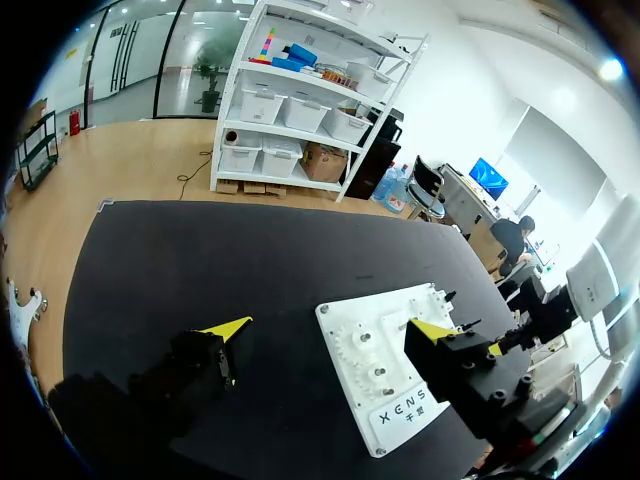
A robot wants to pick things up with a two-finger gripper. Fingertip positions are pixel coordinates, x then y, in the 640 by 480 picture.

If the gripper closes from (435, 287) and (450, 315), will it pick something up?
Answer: Yes

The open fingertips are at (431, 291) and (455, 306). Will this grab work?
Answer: Yes

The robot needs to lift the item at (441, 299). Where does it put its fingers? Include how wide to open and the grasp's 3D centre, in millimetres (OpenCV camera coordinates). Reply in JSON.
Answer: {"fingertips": [[434, 289], [452, 313]], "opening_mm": 71, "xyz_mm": [250, 125, 401]}

